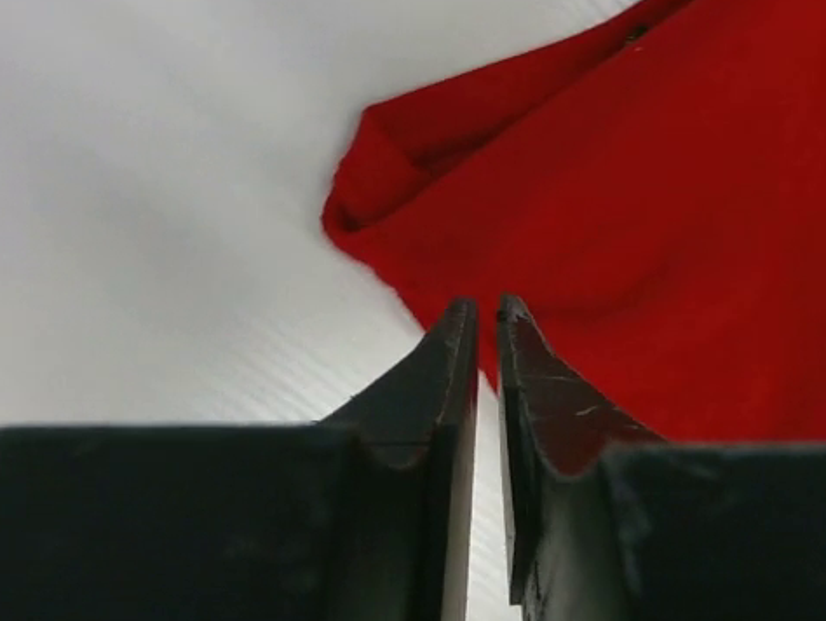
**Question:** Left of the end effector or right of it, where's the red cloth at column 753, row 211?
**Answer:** Right

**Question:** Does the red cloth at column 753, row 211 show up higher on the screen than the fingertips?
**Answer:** Yes

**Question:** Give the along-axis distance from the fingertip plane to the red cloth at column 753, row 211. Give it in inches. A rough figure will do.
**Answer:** About 3 in

